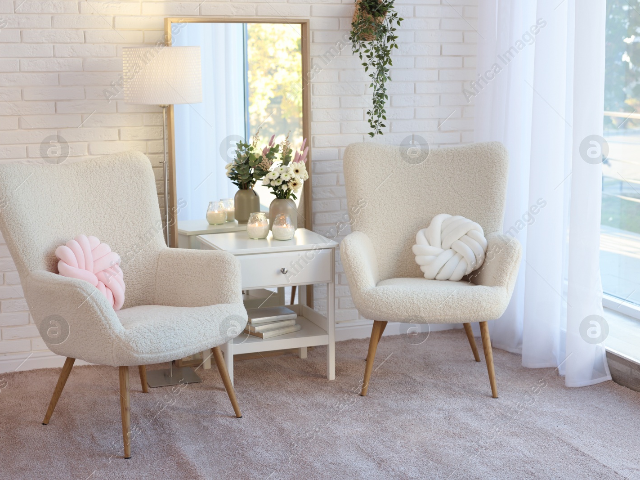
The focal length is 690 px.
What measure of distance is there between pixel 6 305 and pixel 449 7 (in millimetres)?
2404

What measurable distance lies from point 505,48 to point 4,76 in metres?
2.12

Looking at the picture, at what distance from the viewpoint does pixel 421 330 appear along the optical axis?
135 inches

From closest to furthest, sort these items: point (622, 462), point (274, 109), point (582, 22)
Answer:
point (622, 462) < point (582, 22) < point (274, 109)

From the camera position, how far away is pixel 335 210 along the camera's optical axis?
3283mm

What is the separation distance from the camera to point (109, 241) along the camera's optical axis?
2.56 meters

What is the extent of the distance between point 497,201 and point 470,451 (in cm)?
111

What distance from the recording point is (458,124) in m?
3.43

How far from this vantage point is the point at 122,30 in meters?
2.87

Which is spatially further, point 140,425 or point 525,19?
point 525,19

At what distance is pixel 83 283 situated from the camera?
6.90 ft

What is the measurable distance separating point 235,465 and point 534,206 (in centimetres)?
165

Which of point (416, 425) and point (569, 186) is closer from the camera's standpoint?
point (416, 425)

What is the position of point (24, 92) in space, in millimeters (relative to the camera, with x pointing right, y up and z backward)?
(-1184, 590, -2795)

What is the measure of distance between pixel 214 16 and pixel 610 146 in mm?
1987

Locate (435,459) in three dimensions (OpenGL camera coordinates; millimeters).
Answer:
(356, -678, -2144)

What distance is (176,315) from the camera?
7.56ft

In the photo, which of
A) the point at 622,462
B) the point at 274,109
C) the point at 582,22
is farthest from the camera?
the point at 274,109

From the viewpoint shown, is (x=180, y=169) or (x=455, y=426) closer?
(x=455, y=426)

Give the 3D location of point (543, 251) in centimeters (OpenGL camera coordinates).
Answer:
(94, -5, -293)

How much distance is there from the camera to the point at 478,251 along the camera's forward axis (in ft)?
8.98

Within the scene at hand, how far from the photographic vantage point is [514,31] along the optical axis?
9.97 feet

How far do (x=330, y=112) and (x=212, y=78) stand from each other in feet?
1.87
